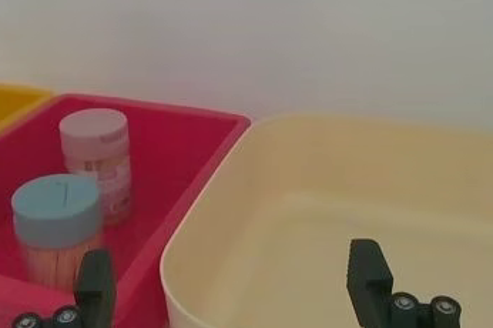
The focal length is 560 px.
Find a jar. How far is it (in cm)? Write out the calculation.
Pixel: (56, 207)
Opposite edges: (17, 237), (101, 228)
Size in the image = sqrt((101 - 17)^2 + (237 - 228)^2) = 84 px
Real size: about 4.5 cm
Distance = focal length * real size / size in the image = 560 * 4.5 / 84 = 30.0 cm
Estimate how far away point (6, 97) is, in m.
0.507
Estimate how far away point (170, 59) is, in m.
0.529
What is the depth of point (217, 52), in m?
0.511
